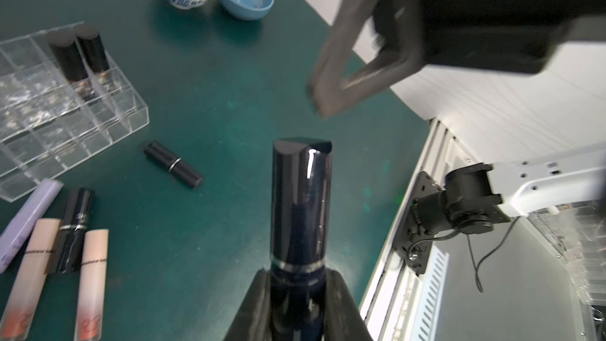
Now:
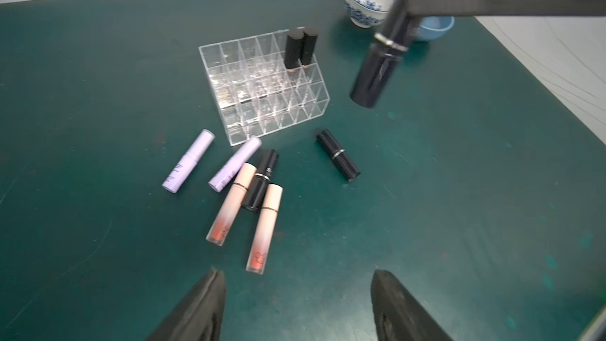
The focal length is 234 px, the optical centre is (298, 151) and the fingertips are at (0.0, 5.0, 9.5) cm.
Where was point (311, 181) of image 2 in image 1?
[149, 204]
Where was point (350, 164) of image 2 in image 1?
[190, 172]
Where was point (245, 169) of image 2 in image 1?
[41, 228]
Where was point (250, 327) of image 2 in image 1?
out of view
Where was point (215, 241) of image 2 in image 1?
[10, 340]
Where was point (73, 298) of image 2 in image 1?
out of view
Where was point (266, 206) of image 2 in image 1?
[87, 261]
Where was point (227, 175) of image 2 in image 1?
[9, 247]
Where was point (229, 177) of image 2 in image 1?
[15, 248]
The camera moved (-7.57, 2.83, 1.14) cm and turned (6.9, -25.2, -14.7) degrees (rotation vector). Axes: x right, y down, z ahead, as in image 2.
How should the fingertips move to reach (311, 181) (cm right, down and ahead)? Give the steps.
Same point in image 1: (149, 204)
Lens distortion: small
With the camera's turn undone = (149, 204) rotated by (-6.9, 25.2, 14.7) degrees = (255, 201)
Disparity in x = 255 - 311 = -56 px
Pixels from centre = 255 - 298 = -43 px
Depth = (focal length * move right - pixels from centre * move ahead) / disparity = (234 * (-7.57) - (-43) * 1.14) / (-56) = (-1771.38 - (-49.02)) / (-56) = -1722.36 / (-56) = 30.8 cm
Right of the camera: about 1.7 cm
Down from the camera: about 3.7 cm
Offset = (right, down, depth) - fingertips = (1.7, 3.7, 30.8) - (0.0, 5.0, 9.5) = (1.7, -1.3, 21.3) cm
Is that point where the fingertips would close? no
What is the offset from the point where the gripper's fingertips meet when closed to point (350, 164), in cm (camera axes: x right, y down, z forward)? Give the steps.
Same point in image 1: (190, 172)
Lens distortion: small
With the camera's turn undone = (190, 172) rotated by (-6.9, 25.2, 14.7) degrees = (293, 184)
Disparity in x = 293 - 350 = -57 px
Pixels from centre = 293 - 298 = -5 px
Depth = (focal length * move right - pixels from centre * move ahead) / disparity = (234 * (-7.57) - (-5) * 1.14) / (-57) = (-1771.38 - (-5.7)) / (-57) = -1765.68 / (-57) = 31.0 cm
Right of the camera = (x - centre x) * depth / focal length = (350 - 298) * 31.0 / 234 = 6.9 cm
Down from the camera = (y - centre y) * depth / focal length = (164 - 151) * 31.0 / 234 = 1.7 cm
Offset = (right, down, depth) - fingertips = (6.9, 1.7, 31.0) - (0.0, 5.0, 9.5) = (6.9, -3.3, 21.5) cm
Is that point where the fingertips would close? no
